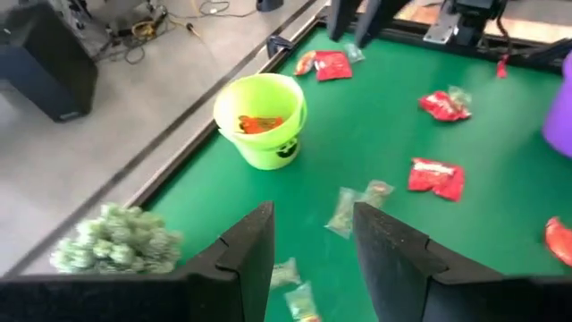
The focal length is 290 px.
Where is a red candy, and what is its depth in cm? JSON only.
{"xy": [438, 177], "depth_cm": 46.3}
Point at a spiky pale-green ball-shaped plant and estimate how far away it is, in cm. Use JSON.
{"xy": [123, 242], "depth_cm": 34.3}
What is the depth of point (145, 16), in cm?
284.5
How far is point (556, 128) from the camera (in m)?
0.45
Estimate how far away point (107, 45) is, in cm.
265.5
